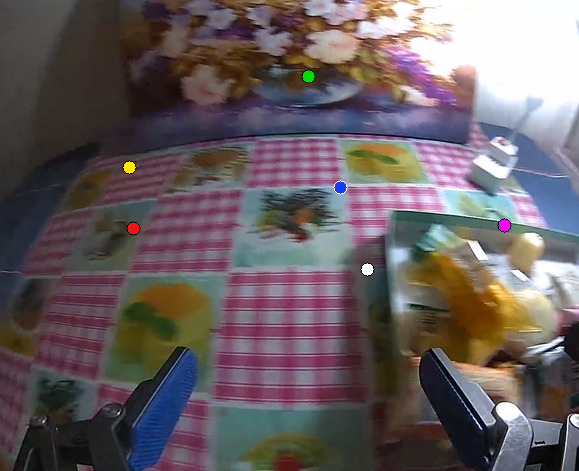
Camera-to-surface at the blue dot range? 34.4 cm
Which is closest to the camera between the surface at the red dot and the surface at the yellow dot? The surface at the red dot
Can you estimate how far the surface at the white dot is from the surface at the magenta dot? 17.1 cm
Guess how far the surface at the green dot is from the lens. 38.9 cm
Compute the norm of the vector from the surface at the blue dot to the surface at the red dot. 26.5 cm
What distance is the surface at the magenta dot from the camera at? 25.4 cm
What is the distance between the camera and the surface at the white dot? 26.2 cm
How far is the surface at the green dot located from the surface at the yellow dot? 32.8 cm
